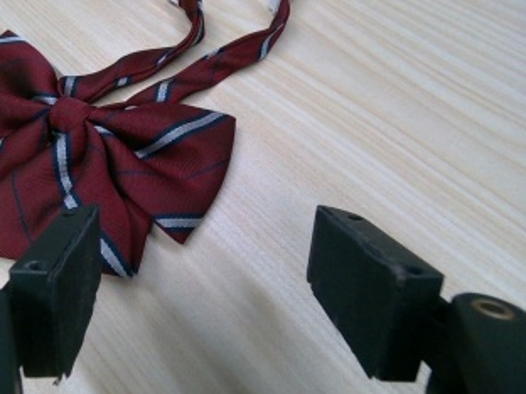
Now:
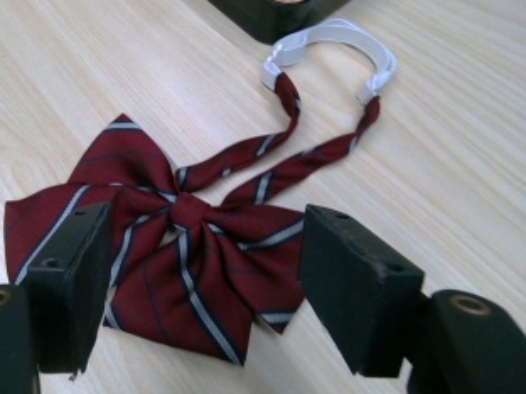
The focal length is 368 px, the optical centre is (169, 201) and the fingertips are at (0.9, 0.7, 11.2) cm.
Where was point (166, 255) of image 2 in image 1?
[40, 160]
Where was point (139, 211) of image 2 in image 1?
[13, 118]
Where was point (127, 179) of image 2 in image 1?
[4, 89]
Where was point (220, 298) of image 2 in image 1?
[105, 202]
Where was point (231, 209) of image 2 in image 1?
[121, 108]
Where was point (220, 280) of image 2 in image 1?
[106, 182]
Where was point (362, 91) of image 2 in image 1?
[273, 0]
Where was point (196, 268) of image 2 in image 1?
[78, 172]
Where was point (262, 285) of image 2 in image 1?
[159, 188]
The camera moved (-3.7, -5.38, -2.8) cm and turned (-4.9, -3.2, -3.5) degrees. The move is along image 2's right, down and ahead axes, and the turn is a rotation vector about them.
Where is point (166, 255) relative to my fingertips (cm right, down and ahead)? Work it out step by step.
Same point in image 1: (40, 160)
Lens distortion: small
Without the rotation = (40, 160) rotated by (4.9, 3.2, 3.5) degrees = (65, 122)
Disparity in y = 122 - 255 = -133 px
Pixels from centre = 122 - 201 = -79 px
Depth = (focal length · move down - pixels from centre · move ahead) / disparity = (368 · (-5.38) - (-79) · (-2.8)) / (-133) = (-1979.84 - 221.2) / (-133) = -2201.04 / (-133) = 16.5 cm
Right of the camera = (x - centre x) · depth / focal length = (166 - 169) · 16.5 / 368 = -0.1 cm
Down from the camera = (y - centre y) · depth / focal length = (255 - 201) · 16.5 / 368 = 2.4 cm
Offset = (right, down, depth) - fingertips = (-0.1, 2.4, 16.5) - (0.9, 0.7, 11.2) = (-1.0, 1.7, 5.3) cm
Would closing now pinch that exact spot? no
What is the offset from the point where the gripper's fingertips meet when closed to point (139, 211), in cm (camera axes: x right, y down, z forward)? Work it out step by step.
Same point in image 1: (13, 118)
Lens distortion: small
Without the rotation = (13, 118) rotated by (4.9, 3.2, 3.5) degrees = (40, 78)
Disparity in y = 78 - 211 = -133 px
Pixels from centre = 78 - 201 = -123 px
Depth = (focal length · move down - pixels from centre · move ahead) / disparity = (368 · (-5.38) - (-123) · (-2.8)) / (-133) = (-1979.84 - 344.4) / (-133) = -2324.24 / (-133) = 17.5 cm
Right of the camera = (x - centre x) · depth / focal length = (139 - 169) · 17.5 / 368 = -1.4 cm
Down from the camera = (y - centre y) · depth / focal length = (211 - 201) · 17.5 / 368 = 0.5 cm
Offset = (right, down, depth) - fingertips = (-1.4, 0.5, 17.5) - (0.9, 0.7, 11.2) = (-2.3, -0.2, 6.3) cm
Would closing now pinch that exact spot? no
